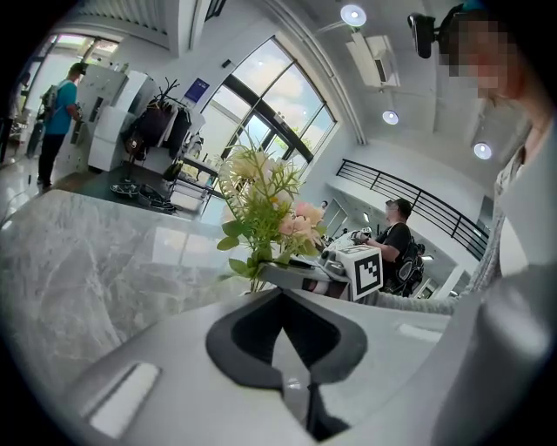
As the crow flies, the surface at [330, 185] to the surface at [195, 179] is 4.63 m.
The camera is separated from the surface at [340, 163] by 4.77 m.
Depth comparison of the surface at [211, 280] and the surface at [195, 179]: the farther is the surface at [195, 179].
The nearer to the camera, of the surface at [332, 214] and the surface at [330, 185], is the surface at [330, 185].
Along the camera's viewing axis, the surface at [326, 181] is 4.88 m out.
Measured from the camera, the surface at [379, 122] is 3.66 m away.
